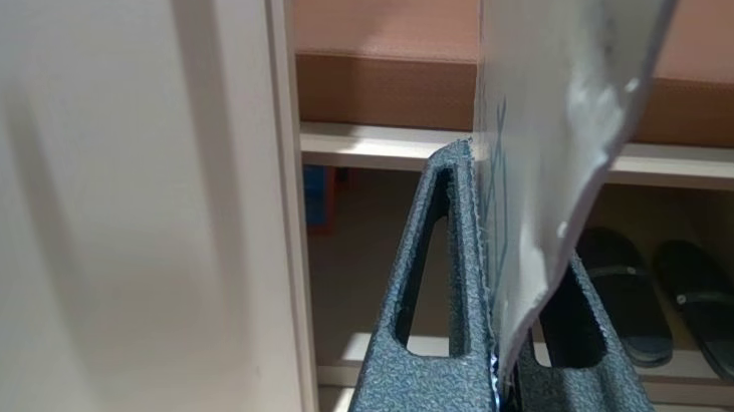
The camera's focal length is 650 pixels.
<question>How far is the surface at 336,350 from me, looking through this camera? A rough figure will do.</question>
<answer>About 950 mm from the camera.</answer>
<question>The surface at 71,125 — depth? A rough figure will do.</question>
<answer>Approximately 589 mm.</answer>
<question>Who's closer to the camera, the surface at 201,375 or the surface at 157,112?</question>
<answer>That's the surface at 157,112.</answer>
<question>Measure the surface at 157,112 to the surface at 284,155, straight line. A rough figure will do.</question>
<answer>Straight line: 115 mm.</answer>
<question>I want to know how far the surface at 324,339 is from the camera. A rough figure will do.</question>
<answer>962 mm or so.</answer>
